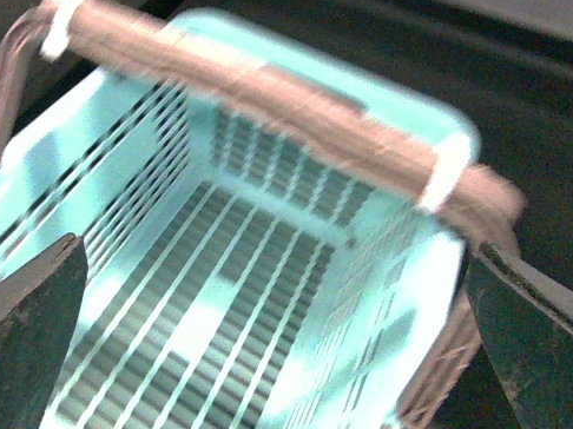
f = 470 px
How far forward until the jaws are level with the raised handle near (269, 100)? 13.0 centimetres from the fingertips.
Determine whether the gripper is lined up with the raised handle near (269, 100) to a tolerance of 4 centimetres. Yes
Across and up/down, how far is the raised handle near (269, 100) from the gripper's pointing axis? The gripper should go 0.7 centimetres to the right and 2.5 centimetres down.
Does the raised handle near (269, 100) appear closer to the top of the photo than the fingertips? Yes.
